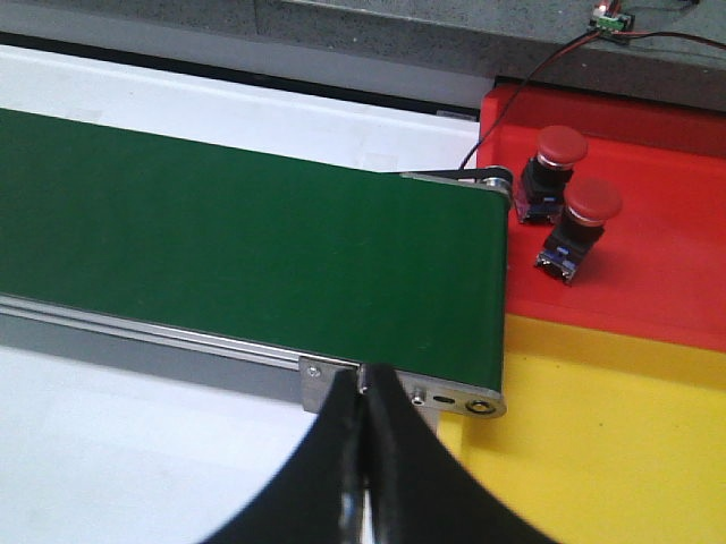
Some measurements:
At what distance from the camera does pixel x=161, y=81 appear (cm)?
around 56 cm
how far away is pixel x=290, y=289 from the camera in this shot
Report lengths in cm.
around 33 cm
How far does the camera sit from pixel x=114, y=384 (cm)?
around 36 cm
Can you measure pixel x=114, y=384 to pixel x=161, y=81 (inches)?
around 13 in
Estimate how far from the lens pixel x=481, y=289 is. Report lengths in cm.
around 34 cm
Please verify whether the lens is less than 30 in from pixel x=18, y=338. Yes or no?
yes
